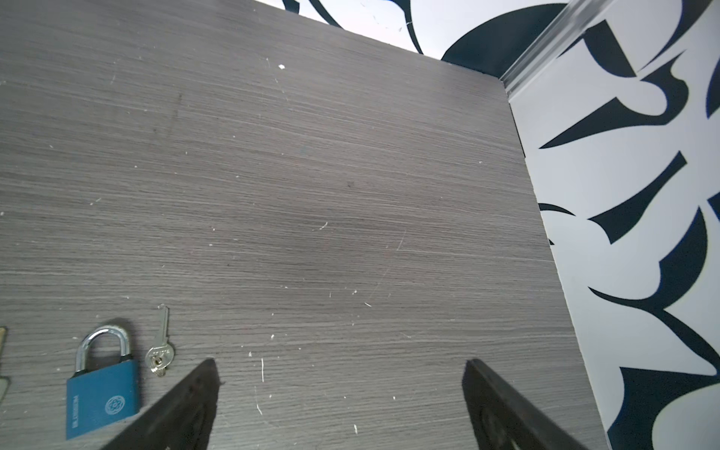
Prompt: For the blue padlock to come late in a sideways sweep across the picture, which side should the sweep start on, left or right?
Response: Right.

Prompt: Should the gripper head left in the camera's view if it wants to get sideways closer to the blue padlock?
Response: Yes.

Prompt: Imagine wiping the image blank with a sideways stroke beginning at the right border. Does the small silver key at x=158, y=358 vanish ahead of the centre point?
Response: No.

